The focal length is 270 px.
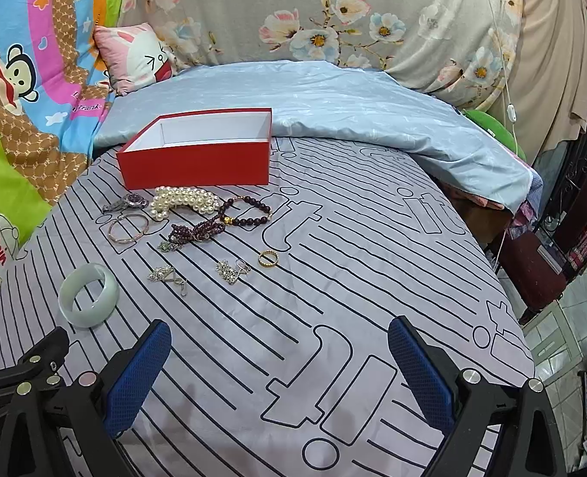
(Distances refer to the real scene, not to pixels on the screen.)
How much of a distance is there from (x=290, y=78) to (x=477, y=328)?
0.985 m

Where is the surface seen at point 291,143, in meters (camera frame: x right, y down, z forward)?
(-0.003, -0.180, 0.485)

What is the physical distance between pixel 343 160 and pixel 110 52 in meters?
0.996

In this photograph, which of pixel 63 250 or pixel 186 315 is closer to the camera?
pixel 186 315

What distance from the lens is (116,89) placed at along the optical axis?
2.434 feet

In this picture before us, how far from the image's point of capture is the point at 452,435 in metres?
0.043

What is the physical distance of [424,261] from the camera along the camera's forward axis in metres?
0.278

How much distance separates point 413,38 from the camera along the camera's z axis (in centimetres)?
87.7

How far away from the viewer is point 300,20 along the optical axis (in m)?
0.882

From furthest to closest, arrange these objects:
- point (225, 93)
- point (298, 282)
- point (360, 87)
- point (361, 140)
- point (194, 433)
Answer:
point (360, 87), point (225, 93), point (361, 140), point (298, 282), point (194, 433)

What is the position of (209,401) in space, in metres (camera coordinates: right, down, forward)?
(-0.060, 0.119, 0.163)

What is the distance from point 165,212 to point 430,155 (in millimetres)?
530

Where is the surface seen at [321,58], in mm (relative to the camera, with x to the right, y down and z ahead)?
(140, -845, 1044)

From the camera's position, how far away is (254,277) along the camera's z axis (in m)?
0.254

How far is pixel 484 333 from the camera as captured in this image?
0.683 feet

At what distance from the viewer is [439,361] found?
7.6cm

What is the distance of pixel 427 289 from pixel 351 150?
0.319 meters

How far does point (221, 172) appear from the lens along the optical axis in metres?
0.353

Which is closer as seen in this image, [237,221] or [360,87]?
[237,221]

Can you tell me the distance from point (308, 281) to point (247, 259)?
0.068m

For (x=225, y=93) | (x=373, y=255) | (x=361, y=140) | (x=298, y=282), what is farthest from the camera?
(x=225, y=93)

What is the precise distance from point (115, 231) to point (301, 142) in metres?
0.365
